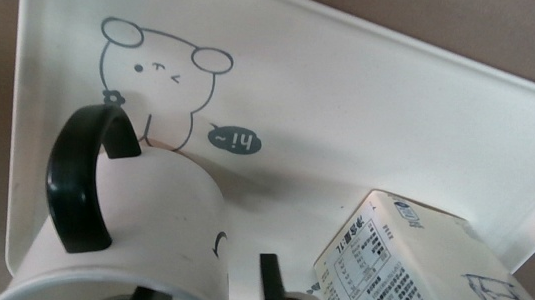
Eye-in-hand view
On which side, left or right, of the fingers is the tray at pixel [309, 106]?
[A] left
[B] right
B
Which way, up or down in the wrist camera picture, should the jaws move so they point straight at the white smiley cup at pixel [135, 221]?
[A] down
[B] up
B
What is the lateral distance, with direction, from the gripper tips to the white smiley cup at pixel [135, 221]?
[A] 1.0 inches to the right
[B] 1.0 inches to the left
B
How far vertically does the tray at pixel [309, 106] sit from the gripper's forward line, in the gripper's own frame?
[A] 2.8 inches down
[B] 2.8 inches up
B
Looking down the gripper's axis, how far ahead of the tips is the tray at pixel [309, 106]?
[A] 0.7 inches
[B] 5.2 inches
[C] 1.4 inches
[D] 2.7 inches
C
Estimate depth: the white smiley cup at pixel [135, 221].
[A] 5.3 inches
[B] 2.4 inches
A
